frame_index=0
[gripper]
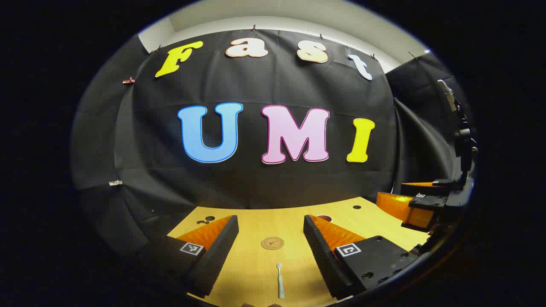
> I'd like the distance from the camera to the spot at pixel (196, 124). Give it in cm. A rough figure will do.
56cm
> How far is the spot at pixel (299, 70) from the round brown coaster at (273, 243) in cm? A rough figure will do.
95cm
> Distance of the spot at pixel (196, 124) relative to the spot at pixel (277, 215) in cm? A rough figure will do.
67cm
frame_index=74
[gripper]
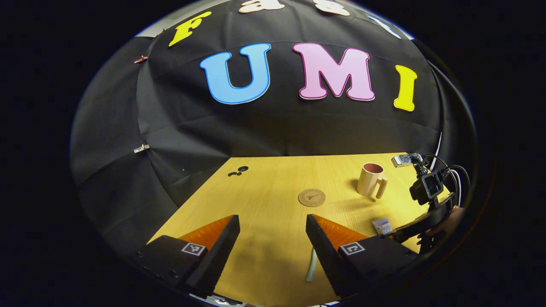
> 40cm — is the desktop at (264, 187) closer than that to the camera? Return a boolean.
False
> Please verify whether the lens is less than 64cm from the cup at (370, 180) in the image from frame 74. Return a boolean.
True
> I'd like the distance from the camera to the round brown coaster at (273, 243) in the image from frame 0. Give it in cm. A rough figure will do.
43cm
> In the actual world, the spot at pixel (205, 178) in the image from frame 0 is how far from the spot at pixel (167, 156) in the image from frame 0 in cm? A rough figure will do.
26cm
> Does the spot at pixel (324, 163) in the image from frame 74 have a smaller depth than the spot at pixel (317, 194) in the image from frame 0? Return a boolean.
True
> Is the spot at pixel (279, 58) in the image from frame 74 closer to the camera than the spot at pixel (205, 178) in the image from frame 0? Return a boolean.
True
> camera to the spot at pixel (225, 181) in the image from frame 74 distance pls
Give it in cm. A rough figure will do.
56cm
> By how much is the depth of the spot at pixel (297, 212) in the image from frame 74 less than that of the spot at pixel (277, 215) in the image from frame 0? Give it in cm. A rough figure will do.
32cm
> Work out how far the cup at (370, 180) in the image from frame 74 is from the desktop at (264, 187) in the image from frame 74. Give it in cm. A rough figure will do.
36cm
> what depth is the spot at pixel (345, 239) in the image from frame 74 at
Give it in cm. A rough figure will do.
8cm
